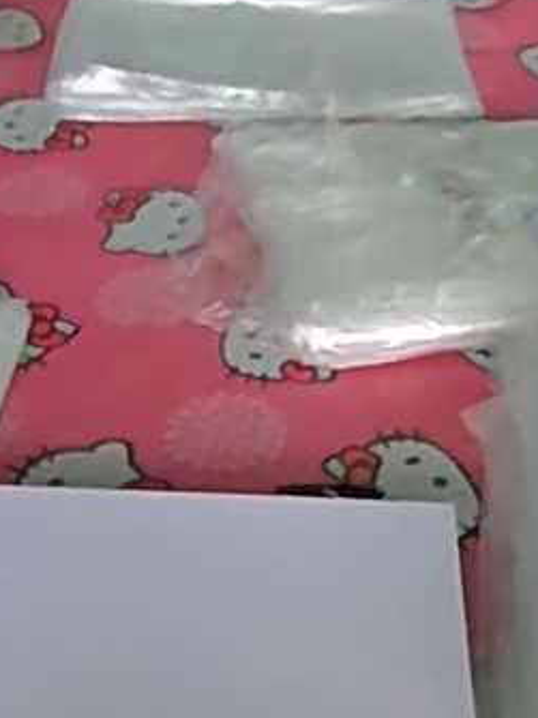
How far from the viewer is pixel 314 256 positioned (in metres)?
0.772

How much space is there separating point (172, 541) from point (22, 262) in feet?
0.968

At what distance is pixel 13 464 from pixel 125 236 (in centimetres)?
22.7

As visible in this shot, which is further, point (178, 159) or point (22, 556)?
point (178, 159)

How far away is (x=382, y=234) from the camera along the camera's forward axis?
0.786 metres

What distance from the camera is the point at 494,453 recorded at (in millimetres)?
667

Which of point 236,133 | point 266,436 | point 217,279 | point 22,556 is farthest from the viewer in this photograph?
point 236,133

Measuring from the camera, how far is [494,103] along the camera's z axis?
39.58 inches

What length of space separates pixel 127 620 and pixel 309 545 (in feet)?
0.310

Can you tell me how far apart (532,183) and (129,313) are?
283mm

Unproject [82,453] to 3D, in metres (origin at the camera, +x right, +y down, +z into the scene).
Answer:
(-0.102, 0.052, 0.696)

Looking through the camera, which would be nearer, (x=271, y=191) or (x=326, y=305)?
(x=326, y=305)

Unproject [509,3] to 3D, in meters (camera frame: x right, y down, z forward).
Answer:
(0.224, -0.331, 1.170)

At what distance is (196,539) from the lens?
609 millimetres

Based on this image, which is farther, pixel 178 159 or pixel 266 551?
pixel 178 159

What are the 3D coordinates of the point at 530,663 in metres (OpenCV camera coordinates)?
(0.115, 0.135, 0.547)

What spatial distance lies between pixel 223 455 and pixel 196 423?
0.030 metres

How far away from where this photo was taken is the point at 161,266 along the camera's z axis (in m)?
0.830

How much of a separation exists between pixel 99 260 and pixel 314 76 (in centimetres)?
29.7

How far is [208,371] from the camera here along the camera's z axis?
0.753m

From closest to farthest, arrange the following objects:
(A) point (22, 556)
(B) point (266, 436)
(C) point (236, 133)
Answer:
1. (A) point (22, 556)
2. (B) point (266, 436)
3. (C) point (236, 133)

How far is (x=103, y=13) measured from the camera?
1.116 metres

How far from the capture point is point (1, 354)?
2.465 feet
